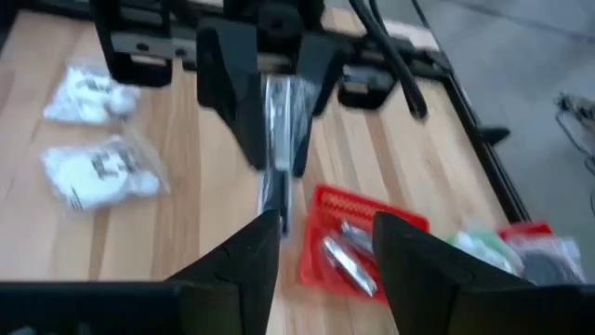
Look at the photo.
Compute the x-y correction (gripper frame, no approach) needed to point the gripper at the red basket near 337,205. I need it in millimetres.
Go 37 mm to the right and 114 mm down.
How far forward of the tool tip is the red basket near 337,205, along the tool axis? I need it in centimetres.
Still 23 cm.
